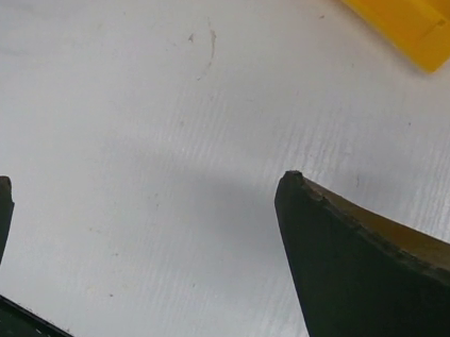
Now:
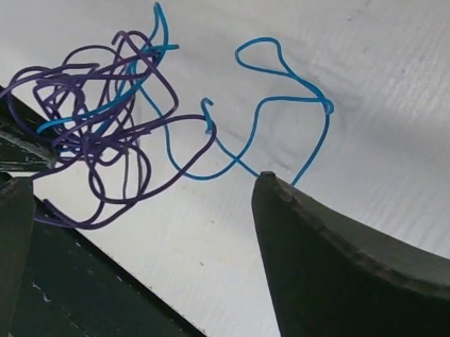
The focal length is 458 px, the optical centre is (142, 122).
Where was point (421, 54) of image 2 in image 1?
[247, 97]
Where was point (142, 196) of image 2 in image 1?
moved
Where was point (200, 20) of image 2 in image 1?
[93, 91]
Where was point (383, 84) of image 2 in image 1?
[227, 121]
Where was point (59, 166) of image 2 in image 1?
moved
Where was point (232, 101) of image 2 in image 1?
[123, 150]
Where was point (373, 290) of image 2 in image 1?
on the gripper
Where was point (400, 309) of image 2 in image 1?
on the gripper
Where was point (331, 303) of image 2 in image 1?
on the gripper
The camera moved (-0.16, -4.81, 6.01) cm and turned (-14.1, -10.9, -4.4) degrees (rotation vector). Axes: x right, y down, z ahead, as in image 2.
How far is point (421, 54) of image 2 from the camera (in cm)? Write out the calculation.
In image 1: (247, 97)
Lens distortion: too large to triangulate
Estimated depth: about 20.8 cm
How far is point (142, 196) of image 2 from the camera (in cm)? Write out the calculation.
In image 1: it moved, so can't triangulate
Estimated depth: about 29.3 cm
